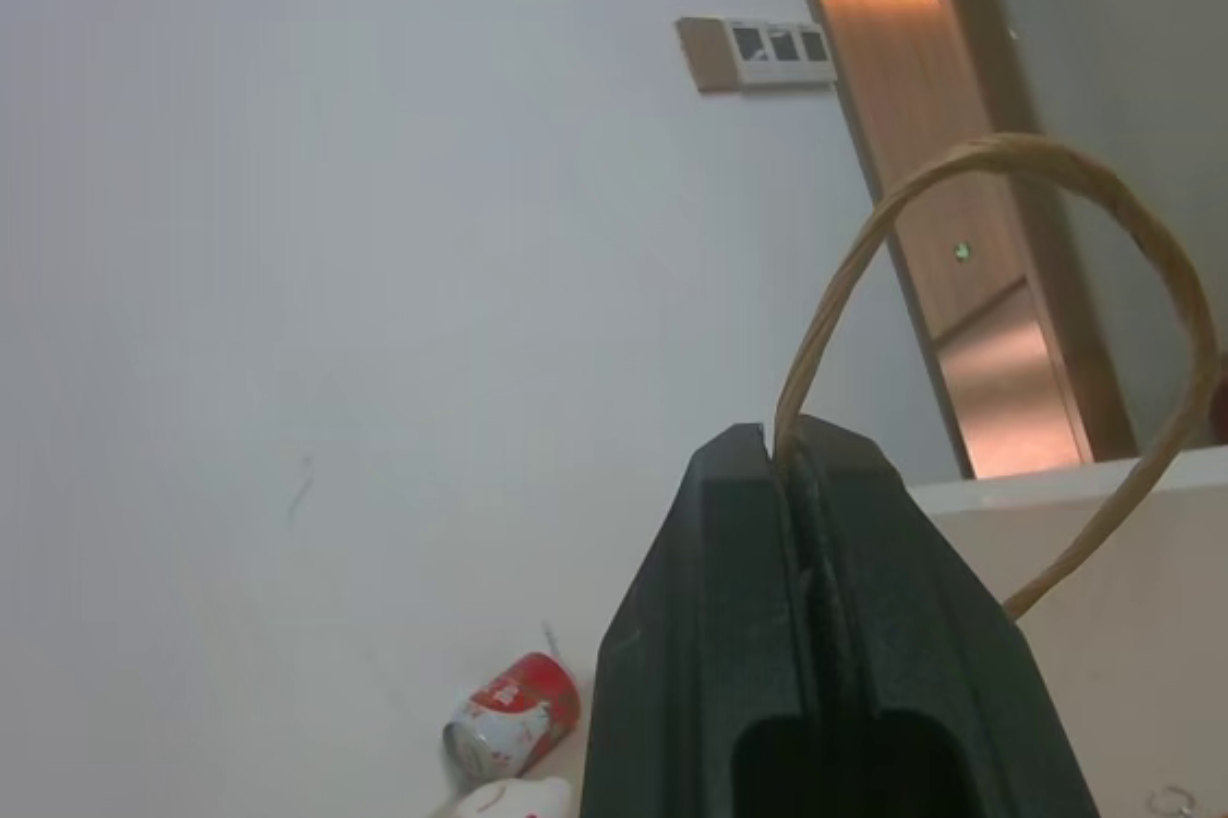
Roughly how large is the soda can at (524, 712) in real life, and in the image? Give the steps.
Real size ≈ 9.5 cm
Opposite edges: (458, 763), (569, 679)
Size in the image = √((569 − 458)² + (763 − 679)²) = 139 px
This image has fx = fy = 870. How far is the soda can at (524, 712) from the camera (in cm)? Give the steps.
Depth = focal length × real size ÷ size in the image = 870 × 9.5 ÷ 139 = 59.5 cm
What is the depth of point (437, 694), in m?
0.636
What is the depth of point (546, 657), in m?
0.656
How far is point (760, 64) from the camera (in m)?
1.134
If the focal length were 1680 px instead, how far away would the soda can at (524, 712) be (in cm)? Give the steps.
Depth = focal length × real size ÷ size in the image = 1680 × 9.5 ÷ 139 = 114.8 cm
